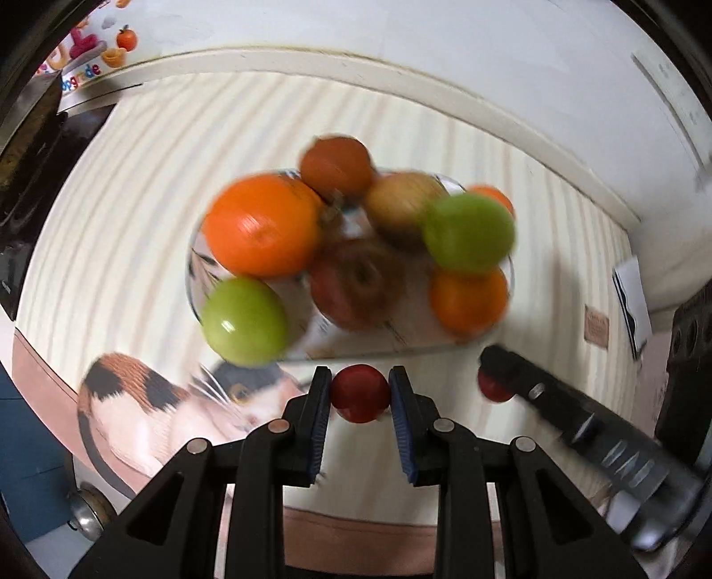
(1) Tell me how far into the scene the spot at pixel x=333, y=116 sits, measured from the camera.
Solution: About 10.4 inches from the camera.
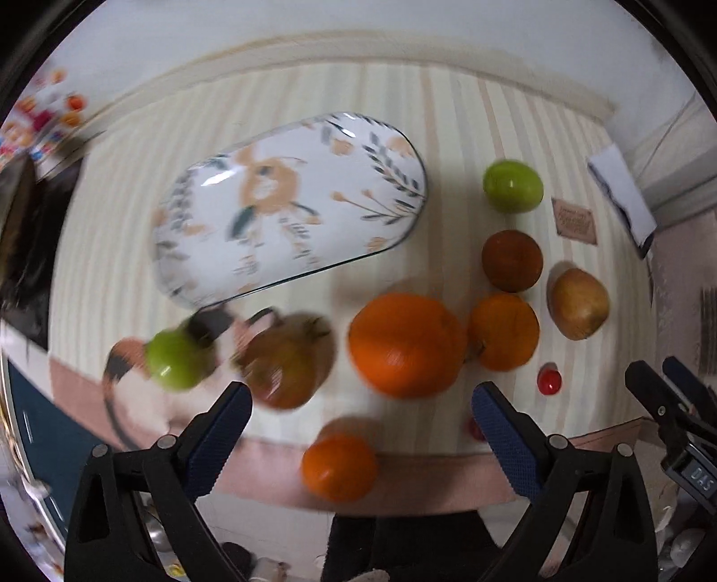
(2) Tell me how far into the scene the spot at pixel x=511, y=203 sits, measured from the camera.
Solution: About 7.2 inches from the camera.
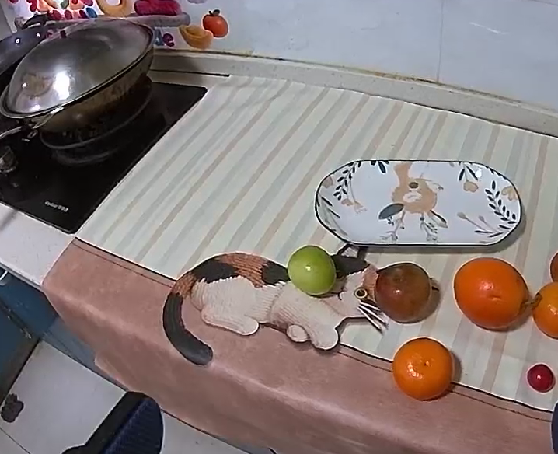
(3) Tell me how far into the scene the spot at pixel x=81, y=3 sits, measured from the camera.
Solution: About 39.8 inches from the camera.
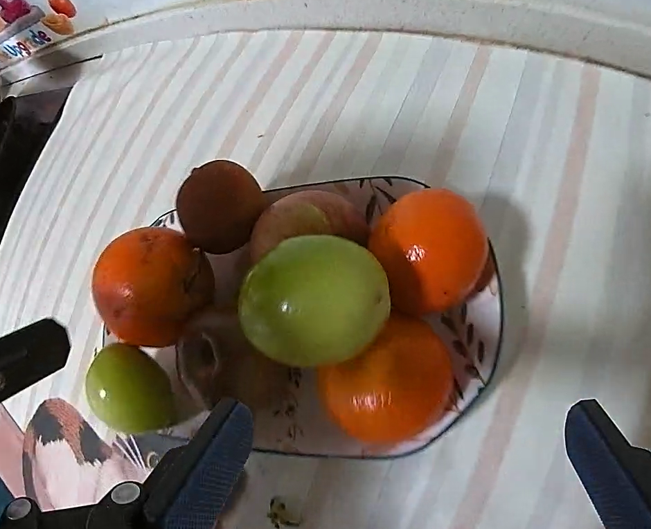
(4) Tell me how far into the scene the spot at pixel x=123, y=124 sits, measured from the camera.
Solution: About 16.6 inches from the camera.
